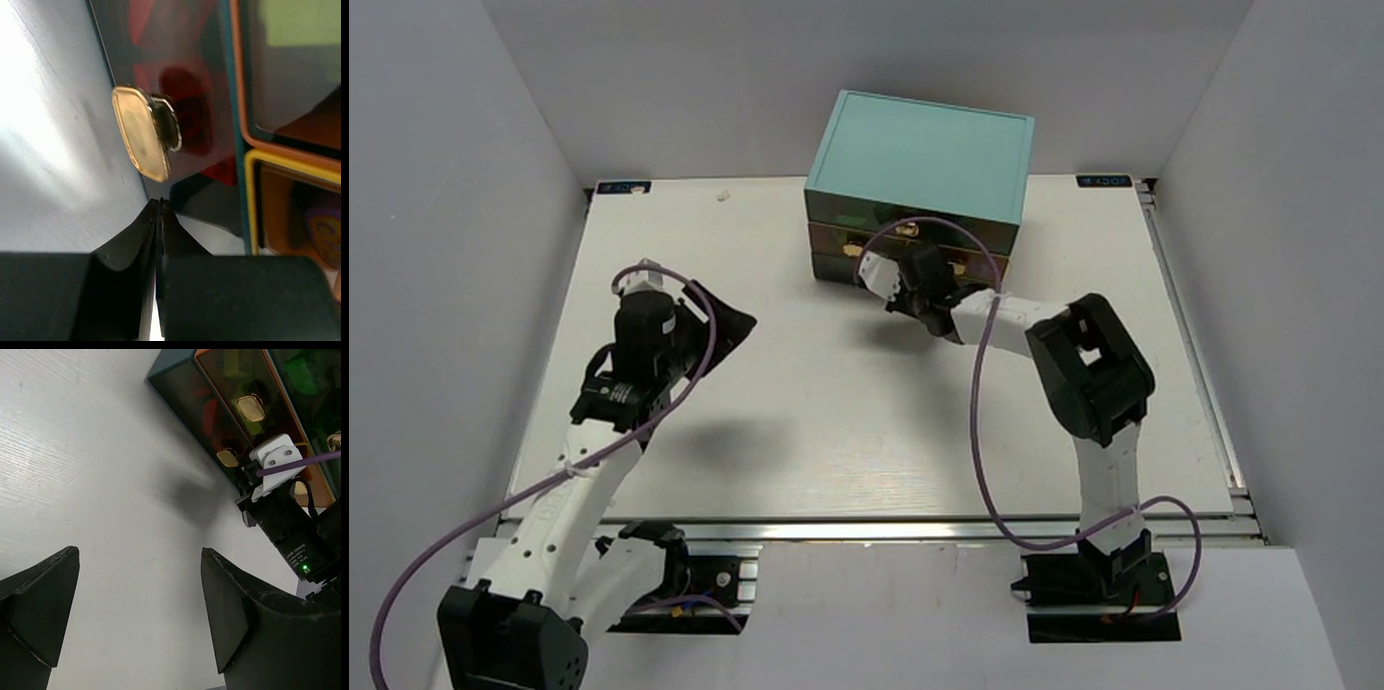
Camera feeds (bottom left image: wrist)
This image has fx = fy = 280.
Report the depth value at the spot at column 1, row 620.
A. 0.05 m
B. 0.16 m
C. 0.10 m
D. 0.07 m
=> D. 0.07 m
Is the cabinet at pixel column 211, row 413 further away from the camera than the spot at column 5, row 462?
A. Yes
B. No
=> A. Yes
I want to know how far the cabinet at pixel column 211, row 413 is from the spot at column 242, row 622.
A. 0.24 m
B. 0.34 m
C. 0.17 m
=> B. 0.34 m
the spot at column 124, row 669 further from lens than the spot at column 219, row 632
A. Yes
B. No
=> A. Yes
